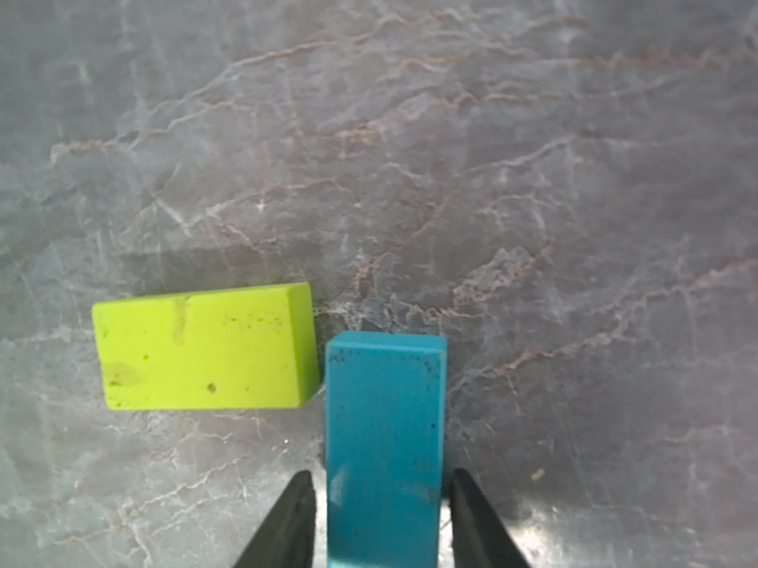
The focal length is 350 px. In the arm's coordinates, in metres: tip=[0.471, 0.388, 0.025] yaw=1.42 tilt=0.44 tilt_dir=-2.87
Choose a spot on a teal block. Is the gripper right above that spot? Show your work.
Teal block: at (384, 430)
Spot straight below the gripper: (386, 498)
Offset right in the picture ≈ 0.001 m
Offset up in the picture ≈ 0.022 m
Picture right, in the arm's axes = (cos(yaw), sin(yaw)) = (cos(1.42), sin(1.42)) = (0.150, 0.989)
Picture up, in the arm's axes = (-sin(yaw), cos(yaw)) = (-0.989, 0.150)
Move = offset right × picture right + offset up × picture up = 0.001 × (0.150, 0.989) + 0.022 × (-0.989, 0.150) = (-0.022, 0.004) m
New position = tip + move = (0.471, 0.388) + (-0.022, 0.004) = (0.449, 0.392) m
Length of the move = √((-0.022)² + 0.004²) = 0.022 m
Lined up (within 0.02 m)? 0.022 ≥ 0.02, so no
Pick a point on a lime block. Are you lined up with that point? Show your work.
Lime block: at (206, 349)
Spot straight below the gripper: (386, 498)
Offset right in the picture ≈ -0.047 m
Offset up in the picture ≈ 0.038 m
Picture right, in the arm's axes = (cos(yaw), sin(yaw)) = (cos(1.42), sin(1.42)) = (0.150, 0.989)
Picture up, in the arm's axes = (-sin(yaw), cos(yaw)) = (-0.989, 0.150)
Move = offset right × picture right + offset up × picture up = -0.047 × (0.150, 0.989) + 0.038 × (-0.989, 0.150) = (-0.045, -0.041) m
New position = tip + move = (0.471, 0.388) + (-0.045, -0.041) = (0.426, 0.347) m
Length of the move = √((-0.045)² + (-0.041)²) = 0.061 m
Lined up (within 0.02 m)? 0.061 ≥ 0.02, so no
